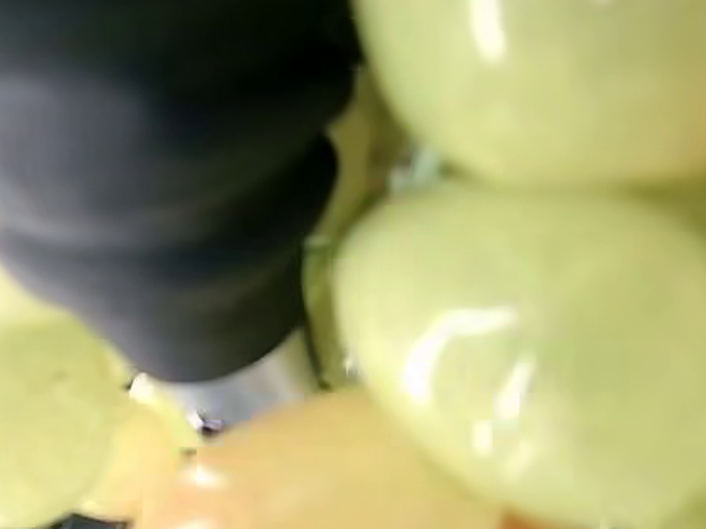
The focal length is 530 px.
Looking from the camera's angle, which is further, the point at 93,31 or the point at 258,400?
the point at 258,400

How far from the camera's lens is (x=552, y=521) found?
0.168 feet

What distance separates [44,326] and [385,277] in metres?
0.060

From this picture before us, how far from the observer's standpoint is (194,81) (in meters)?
0.050

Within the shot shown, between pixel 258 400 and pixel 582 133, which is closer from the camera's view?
pixel 582 133

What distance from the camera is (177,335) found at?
0.065m

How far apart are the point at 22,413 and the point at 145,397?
0.062 feet

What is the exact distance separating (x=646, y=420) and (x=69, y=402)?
0.085 meters

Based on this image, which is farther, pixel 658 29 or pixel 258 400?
pixel 258 400

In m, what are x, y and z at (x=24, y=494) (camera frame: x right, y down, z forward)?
(-0.051, 0.036, 0.082)

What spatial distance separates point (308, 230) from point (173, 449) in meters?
0.060

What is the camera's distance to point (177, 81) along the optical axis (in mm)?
49

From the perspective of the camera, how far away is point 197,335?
6.6cm

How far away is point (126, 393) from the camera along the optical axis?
0.094m

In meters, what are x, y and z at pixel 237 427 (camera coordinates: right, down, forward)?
(-0.015, 0.022, 0.069)

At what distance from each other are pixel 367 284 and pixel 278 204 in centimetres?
1.3

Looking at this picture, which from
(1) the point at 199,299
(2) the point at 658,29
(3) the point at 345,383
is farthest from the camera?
(3) the point at 345,383

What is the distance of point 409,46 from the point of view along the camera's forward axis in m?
0.052

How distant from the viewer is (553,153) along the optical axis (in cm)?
4.8

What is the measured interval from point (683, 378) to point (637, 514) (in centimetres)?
1.4

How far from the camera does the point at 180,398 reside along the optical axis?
7.4 cm

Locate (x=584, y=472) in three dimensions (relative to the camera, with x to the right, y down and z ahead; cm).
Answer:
(2.1, 1.9, 4.6)

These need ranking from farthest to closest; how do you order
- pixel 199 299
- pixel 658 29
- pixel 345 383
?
pixel 345 383, pixel 199 299, pixel 658 29
